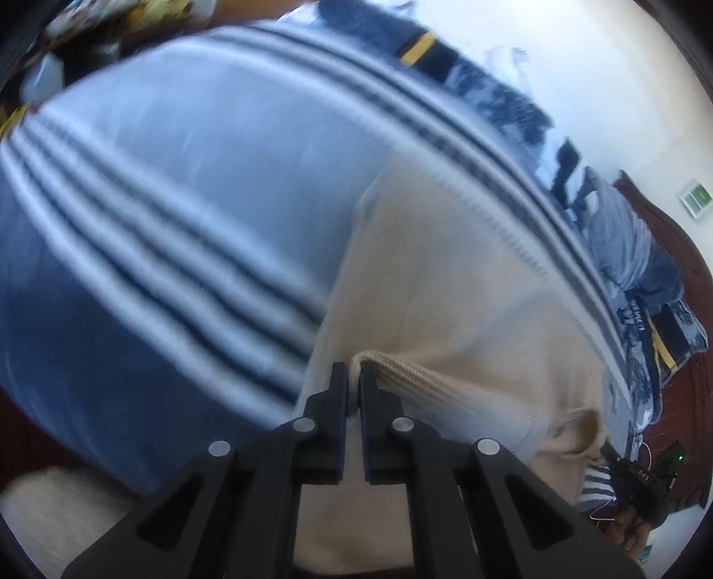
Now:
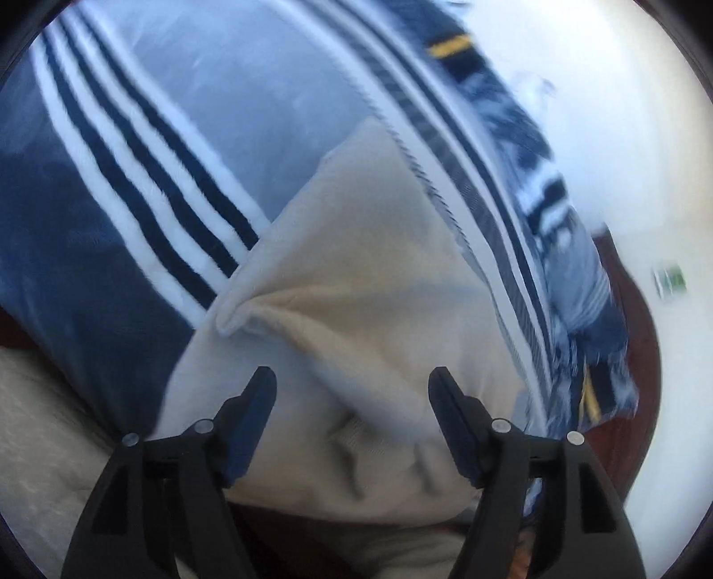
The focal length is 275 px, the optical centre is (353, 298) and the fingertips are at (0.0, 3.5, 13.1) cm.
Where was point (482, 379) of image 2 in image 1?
[571, 376]
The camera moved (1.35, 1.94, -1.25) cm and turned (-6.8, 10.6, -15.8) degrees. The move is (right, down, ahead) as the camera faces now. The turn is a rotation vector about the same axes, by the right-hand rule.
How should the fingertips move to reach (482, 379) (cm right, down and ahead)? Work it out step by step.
In image 1: (571, 376)
Lens distortion: too large to triangulate
Estimated depth ~ 31.2 cm
Right of the camera ~ 16.4 cm
Down from the camera ~ 10.3 cm
From the fingertips = (right, down, depth) - fingertips = (16.4, 10.3, 31.2) - (0.0, 3.5, 13.1) = (16.4, 6.8, 18.1) cm
Between the fingers? no
